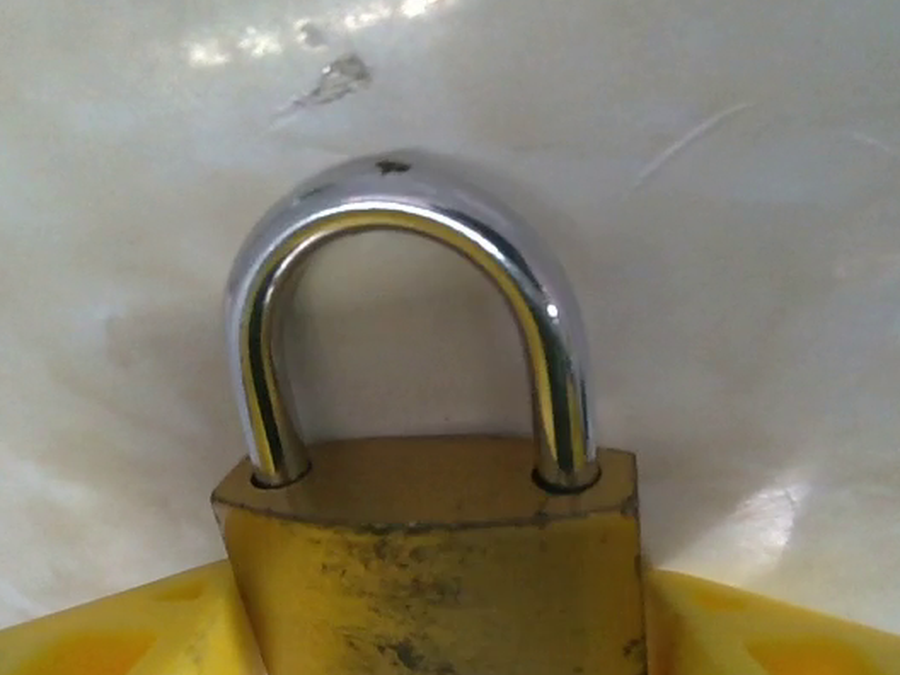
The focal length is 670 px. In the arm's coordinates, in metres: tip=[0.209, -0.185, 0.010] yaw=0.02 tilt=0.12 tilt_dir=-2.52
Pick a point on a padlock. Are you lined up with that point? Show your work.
Padlock: pixel (440, 588)
Going straight down, the gripper lands at: (451, 596)
Offset right in the image ≈ -0.001 m
Offset up in the image ≈ 0.018 m
Image right, in the arm's axes = (cos(yaw), sin(yaw)) = (cos(0.02), sin(0.02)) = (1.000, 0.020)
Image up, in the arm's axes = (-sin(yaw), cos(yaw)) = (-0.020, 1.000)
Move = offset right · image right + offset up · image up = -0.001 · (1.000, 0.020) + 0.018 · (-0.020, 1.000) = (-0.001, 0.018) m
Goal = tip + move = (0.209, -0.185) + (-0.001, 0.018) = (0.208, -0.167) m
Distance to move = √((-0.001)² + 0.018²) = 0.018 m
Lined up (within 0.02 m)? 0.018 < 0.02, so yes
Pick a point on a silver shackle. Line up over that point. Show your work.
Silver shackle: pixel (401, 193)
Going straight down, the gripper lands at: (451, 596)
Offset right in the image ≈ -0.005 m
Offset up in the image ≈ 0.057 m
Image right, in the arm's axes = (cos(yaw), sin(yaw)) = (cos(0.02), sin(0.02)) = (1.000, 0.020)
Image up, in the arm's axes = (-sin(yaw), cos(yaw)) = (-0.020, 1.000)
Move = offset right · image right + offset up · image up = -0.005 · (1.000, 0.020) + 0.057 · (-0.020, 1.000) = (-0.006, 0.057) m
Goal = tip + move = (0.209, -0.185) + (-0.006, 0.057) = (0.203, -0.128) m
Distance to move = √((-0.006)² + 0.057²) = 0.057 m
Lined up already (within 0.02 m)? 0.057 ≥ 0.02, so no
